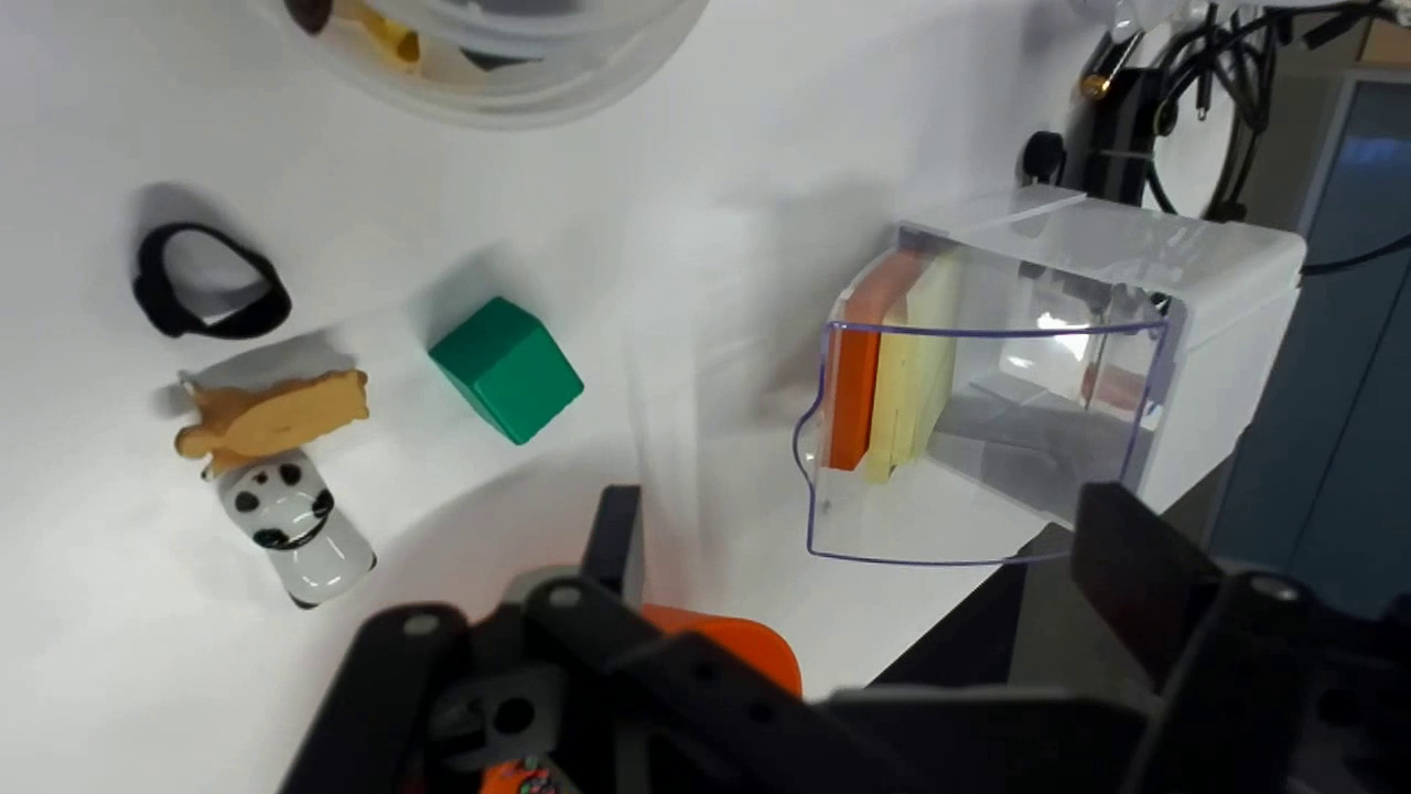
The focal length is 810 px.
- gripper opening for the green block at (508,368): 4.2 cm
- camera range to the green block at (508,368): 24.6 cm
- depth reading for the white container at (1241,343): 34.4 cm
